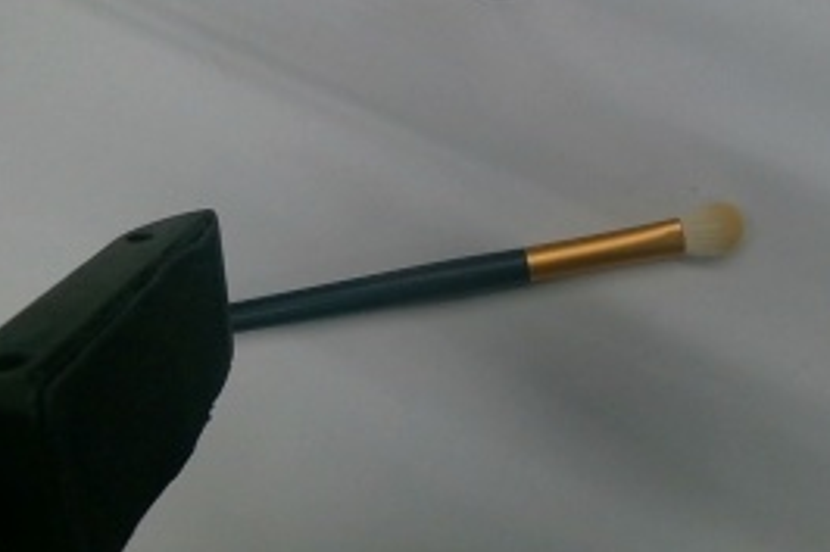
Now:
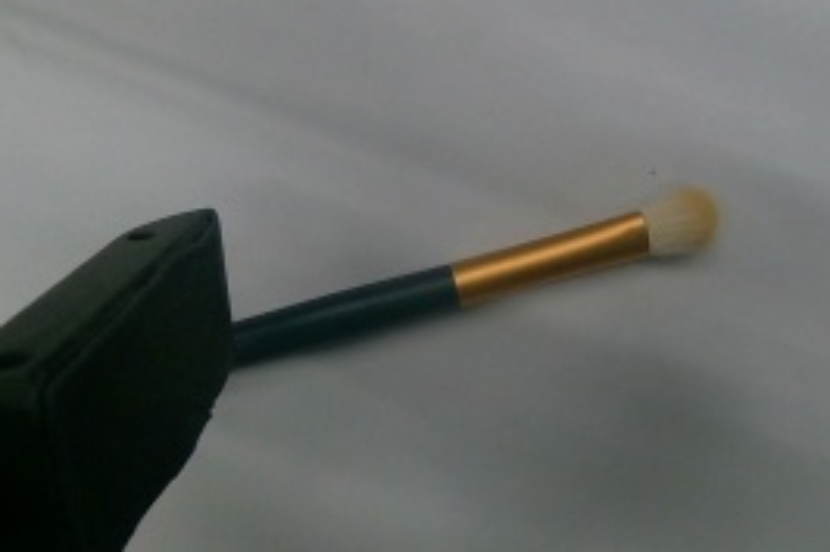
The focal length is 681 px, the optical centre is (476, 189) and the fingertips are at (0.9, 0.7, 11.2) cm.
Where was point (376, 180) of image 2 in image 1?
[456, 179]
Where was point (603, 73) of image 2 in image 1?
[657, 104]
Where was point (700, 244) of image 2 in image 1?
[728, 249]
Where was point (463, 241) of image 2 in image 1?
[523, 232]
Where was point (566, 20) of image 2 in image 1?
[630, 61]
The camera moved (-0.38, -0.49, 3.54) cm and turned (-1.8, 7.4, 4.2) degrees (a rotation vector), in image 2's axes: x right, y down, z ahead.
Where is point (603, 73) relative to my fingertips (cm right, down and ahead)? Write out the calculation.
Same point in image 1: (657, 104)
Lens distortion: small
With the camera's turn undone = (657, 104) rotated by (1.8, -7.4, -4.2) degrees = (559, 75)
Disparity in x = 559 − 603 = -44 px
Pixels from centre = 559 − 476 = 83 px
Depth = (focal length × move right − pixels from centre × move ahead) / disparity = (681 × (-0.38) − 83 × 3.54) / (-44) = (-258.78 − 293.82) / (-44) = -552.6 / (-44) = 12.6 cm
Right of the camera = (x − centre x) × depth / focal length = (603 − 476) × 12.6 / 681 = 2.3 cm
Down from the camera = (y − centre y) × depth / focal length = (73 − 189) × 12.6 / 681 = -2.1 cm
Offset = (right, down, depth) − fingertips = (2.3, -2.1, 12.6) − (0.9, 0.7, 11.2) = (1.4, -2.8, 1.4) cm
Would the fingertips close on that exact spot? no
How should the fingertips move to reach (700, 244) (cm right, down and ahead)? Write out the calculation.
Same point in image 1: (728, 249)
Lens distortion: small
With the camera's turn undone = (728, 249) rotated by (1.8, -7.4, -4.2) degrees = (635, 211)
Disparity in x = 635 − 700 = -65 px
Pixels from centre = 635 − 476 = 159 px
Depth = (focal length × move right − pixels from centre × move ahead) / disparity = (681 × (-0.38) − 159 × 3.54) / (-65) = (-258.78 − 562.86) / (-65) = -821.64 / (-65) = 12.6 cm
Right of the camera = (x − centre x) × depth / focal length = (700 − 476) × 12.6 / 681 = 4.1 cm
Down from the camera = (y − centre y) × depth / focal length = (244 − 189) × 12.6 / 681 = 1.0 cm
Offset = (right, down, depth) − fingertips = (4.1, 1.0, 12.6) − (0.9, 0.7, 11.2) = (3.2, 0.3, 1.4) cm
Would the fingertips close on that exact spot? maybe
